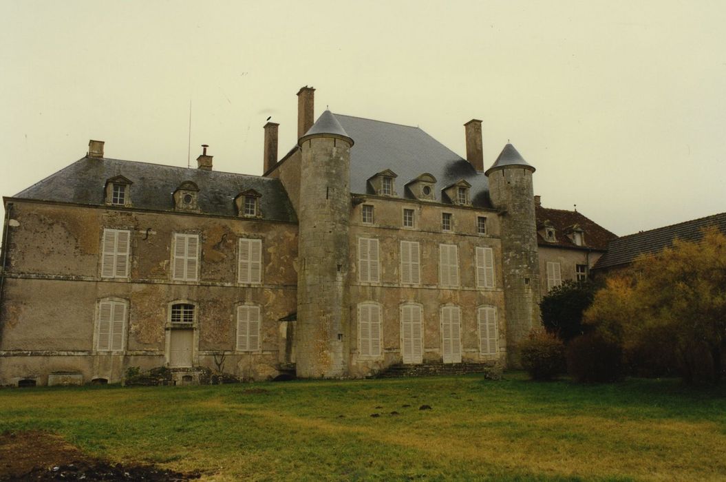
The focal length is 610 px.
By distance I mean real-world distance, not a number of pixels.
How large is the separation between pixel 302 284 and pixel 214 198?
5.59 meters

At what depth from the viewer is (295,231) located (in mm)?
27562

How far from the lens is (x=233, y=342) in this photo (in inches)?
995

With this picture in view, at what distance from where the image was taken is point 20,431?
12.2 metres

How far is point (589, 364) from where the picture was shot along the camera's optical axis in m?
20.1

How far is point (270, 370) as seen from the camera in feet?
84.6

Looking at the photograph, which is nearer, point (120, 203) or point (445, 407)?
point (445, 407)

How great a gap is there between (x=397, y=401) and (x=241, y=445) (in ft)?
23.1

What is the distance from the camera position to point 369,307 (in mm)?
27203

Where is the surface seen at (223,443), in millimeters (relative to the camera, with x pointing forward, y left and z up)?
(11430, 2598, -3774)

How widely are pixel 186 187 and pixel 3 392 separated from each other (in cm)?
1013

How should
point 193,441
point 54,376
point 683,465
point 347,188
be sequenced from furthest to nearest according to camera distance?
1. point 347,188
2. point 54,376
3. point 193,441
4. point 683,465

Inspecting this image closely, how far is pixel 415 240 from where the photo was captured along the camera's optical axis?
28.8 meters

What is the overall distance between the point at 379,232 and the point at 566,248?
11613 millimetres

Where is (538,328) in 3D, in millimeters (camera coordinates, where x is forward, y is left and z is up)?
(28172, -8083, -4010)

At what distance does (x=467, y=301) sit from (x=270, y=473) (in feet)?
70.3

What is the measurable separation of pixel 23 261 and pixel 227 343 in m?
8.20

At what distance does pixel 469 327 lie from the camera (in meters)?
29.3

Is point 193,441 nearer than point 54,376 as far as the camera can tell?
Yes

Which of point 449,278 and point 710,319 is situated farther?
point 449,278

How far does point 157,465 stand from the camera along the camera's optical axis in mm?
9555

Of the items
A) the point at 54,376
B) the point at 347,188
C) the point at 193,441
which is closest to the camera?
the point at 193,441

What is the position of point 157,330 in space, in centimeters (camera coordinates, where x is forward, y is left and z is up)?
(2419, 814, -352)
